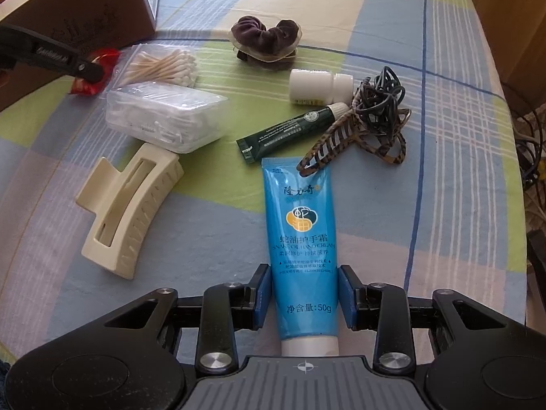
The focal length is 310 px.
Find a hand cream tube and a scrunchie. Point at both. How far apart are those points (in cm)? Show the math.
Hand cream tube: at (304, 243), depth ≈ 14.5 cm
Scrunchie: at (265, 37), depth ≈ 22.4 cm
Difference across the image ≈ 15.7 cm
Depth difference = 22.4 − 14.5 = 7.9 cm
Distance = √(difference across the image² + depth difference²) = √(15.7² + 7.9²) = 17.6 cm
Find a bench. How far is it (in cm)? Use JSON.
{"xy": [449, 88], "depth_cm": 24.7}
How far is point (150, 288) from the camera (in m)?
0.168
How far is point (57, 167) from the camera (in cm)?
20.9
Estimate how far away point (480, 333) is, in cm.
6.1
